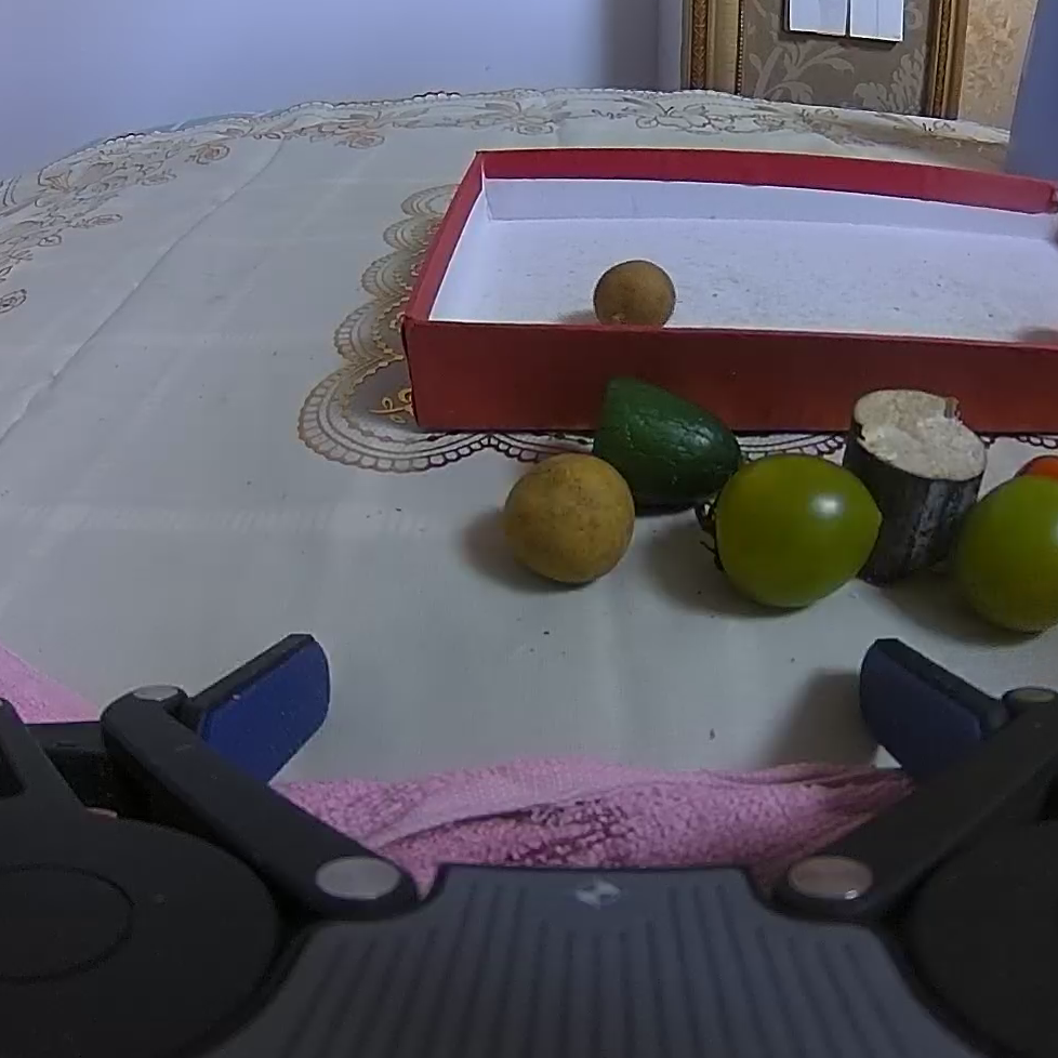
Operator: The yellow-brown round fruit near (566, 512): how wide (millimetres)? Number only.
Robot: 27
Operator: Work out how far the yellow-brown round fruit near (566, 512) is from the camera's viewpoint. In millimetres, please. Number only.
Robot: 163
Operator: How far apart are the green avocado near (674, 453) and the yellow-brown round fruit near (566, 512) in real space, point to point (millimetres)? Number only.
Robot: 34
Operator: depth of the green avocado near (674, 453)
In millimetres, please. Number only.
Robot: 184
